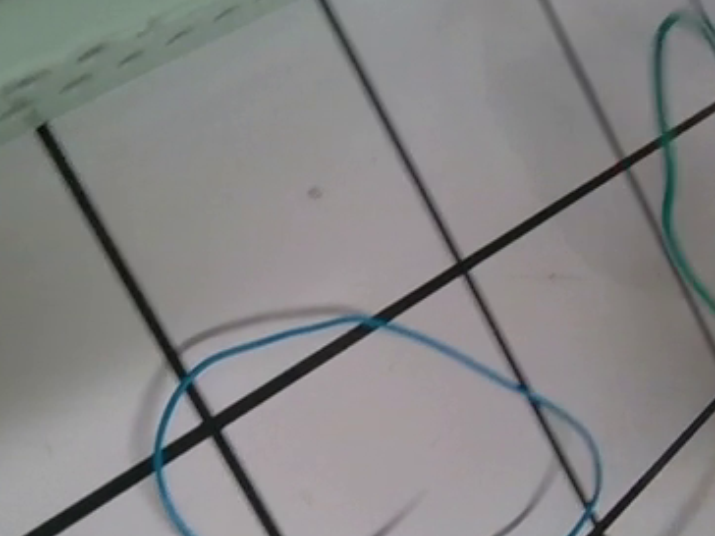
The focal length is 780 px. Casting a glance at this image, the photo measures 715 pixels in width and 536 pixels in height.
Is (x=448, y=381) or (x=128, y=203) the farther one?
(x=448, y=381)

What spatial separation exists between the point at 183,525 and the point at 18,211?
84mm

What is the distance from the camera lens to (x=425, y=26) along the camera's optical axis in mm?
269

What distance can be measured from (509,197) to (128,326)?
141 mm

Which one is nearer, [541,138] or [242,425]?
[242,425]

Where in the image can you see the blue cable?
[368,321]

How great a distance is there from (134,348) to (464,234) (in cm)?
11.5

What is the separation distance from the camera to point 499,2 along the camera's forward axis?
11.53 inches

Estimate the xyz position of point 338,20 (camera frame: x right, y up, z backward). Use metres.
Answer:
(-0.006, 0.076, -0.250)

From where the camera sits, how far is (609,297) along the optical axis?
28.5 centimetres

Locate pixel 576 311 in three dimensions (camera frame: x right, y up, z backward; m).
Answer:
(0.077, -0.016, -0.275)

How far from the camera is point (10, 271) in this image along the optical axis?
0.583 ft

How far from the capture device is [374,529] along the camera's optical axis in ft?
0.687

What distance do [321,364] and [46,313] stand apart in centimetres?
7.4

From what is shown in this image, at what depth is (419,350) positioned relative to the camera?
23.4 centimetres

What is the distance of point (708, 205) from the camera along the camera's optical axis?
13.11 inches

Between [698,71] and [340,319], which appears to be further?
[698,71]

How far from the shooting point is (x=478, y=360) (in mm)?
245
